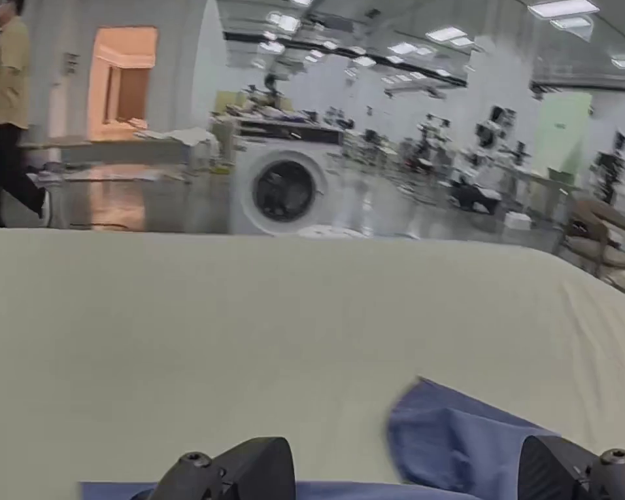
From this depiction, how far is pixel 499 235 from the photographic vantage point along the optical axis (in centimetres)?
377.2

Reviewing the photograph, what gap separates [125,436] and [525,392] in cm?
47.2

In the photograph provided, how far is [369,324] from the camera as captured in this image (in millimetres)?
554

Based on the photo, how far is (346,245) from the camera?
92.8cm

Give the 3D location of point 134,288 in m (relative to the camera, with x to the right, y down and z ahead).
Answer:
(-0.310, 0.060, 0.602)

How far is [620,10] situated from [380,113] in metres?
6.341

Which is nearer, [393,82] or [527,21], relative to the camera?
[527,21]

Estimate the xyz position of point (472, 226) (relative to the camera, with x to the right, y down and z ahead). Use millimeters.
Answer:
(1809, -286, 3950)

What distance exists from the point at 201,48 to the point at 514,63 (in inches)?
236.91

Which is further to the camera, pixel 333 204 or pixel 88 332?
pixel 333 204

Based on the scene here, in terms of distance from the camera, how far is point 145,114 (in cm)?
600.9

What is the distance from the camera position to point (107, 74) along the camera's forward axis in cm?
591.1

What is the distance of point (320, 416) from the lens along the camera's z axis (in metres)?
0.367

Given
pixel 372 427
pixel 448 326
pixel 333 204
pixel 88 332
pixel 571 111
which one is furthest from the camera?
pixel 571 111

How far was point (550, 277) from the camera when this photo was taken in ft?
2.756

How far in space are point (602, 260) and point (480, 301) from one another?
5.560ft

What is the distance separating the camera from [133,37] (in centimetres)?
565.2

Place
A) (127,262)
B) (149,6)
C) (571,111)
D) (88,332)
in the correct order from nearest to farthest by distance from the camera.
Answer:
1. (88,332)
2. (127,262)
3. (571,111)
4. (149,6)

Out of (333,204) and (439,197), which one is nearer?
(333,204)

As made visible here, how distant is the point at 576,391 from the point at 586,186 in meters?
5.467

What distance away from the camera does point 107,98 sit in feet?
19.796

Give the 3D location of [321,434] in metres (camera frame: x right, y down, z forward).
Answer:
(0.002, 0.182, 0.342)

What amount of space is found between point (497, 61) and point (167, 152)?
6.861m
